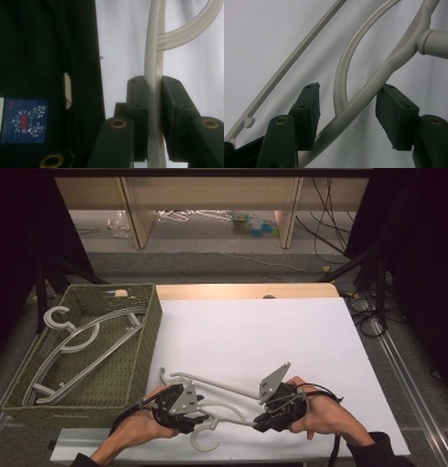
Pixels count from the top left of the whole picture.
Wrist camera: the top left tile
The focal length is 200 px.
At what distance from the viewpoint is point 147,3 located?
19.3 centimetres

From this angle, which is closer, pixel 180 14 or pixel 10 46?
pixel 180 14

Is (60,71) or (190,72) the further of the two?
(60,71)

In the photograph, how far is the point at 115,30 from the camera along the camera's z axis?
0.198m

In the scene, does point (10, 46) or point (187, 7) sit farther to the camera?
point (10, 46)

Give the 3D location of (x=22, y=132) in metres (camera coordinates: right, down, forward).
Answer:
(-0.107, 0.058, 0.251)

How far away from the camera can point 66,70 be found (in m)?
0.291

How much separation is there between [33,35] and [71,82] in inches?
3.23

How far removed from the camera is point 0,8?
0.272 metres

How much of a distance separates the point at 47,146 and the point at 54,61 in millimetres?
113

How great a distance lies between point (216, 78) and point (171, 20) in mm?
69

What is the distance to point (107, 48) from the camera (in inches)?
7.73

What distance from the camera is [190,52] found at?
171 mm

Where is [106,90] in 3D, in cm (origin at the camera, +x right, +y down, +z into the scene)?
(-0.5, 0.6, 18.8)

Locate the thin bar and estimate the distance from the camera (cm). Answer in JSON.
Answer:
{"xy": [155, 106], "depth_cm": 8.6}

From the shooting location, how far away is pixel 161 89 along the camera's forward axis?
3.47 inches

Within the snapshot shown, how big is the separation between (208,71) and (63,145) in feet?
0.687

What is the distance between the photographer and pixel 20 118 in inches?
9.91
